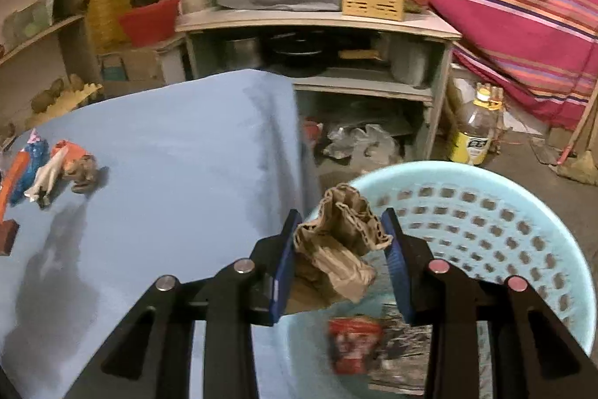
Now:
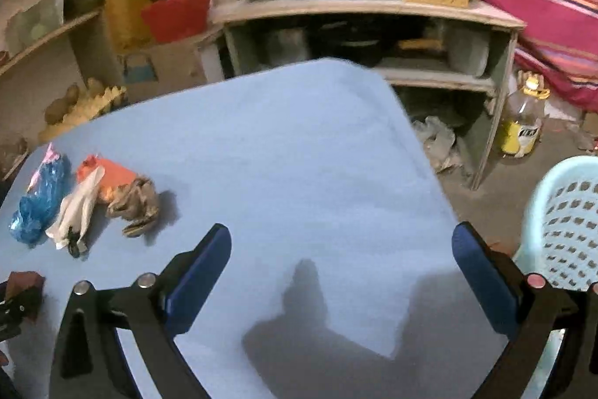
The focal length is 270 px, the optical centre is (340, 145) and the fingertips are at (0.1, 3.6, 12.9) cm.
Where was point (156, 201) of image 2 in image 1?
[94, 171]
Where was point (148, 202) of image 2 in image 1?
[88, 171]
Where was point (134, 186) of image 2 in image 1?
[82, 159]
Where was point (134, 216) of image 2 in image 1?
[80, 180]
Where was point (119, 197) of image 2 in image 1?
[71, 166]
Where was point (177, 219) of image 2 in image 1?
[106, 184]
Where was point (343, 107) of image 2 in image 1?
[234, 113]
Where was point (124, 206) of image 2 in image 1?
[73, 172]
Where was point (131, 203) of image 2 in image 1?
[78, 171]
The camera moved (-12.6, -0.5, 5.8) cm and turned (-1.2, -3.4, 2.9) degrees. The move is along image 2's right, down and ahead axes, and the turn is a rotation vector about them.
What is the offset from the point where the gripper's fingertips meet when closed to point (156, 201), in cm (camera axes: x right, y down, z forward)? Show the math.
In image 1: (94, 171)
Lens distortion: too large to triangulate
Depth ≈ 17.5 cm
Right of the camera ≈ -14.6 cm
Down from the camera ≈ 4.5 cm
From the fingertips = (right, down, depth) - fingertips = (-14.6, 4.5, 17.5) - (0.1, 3.6, 12.9) = (-14.7, 0.9, 4.6) cm
Between the fingers? no
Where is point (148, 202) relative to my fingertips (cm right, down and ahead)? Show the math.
In image 1: (88, 171)
Lens distortion: too large to triangulate
Depth ≈ 16.9 cm
Right of the camera ≈ -15.0 cm
Down from the camera ≈ 4.5 cm
From the fingertips = (right, down, depth) - fingertips = (-15.0, 4.5, 16.9) - (0.1, 3.6, 12.9) = (-15.1, 0.9, 4.0) cm
Between the fingers? no
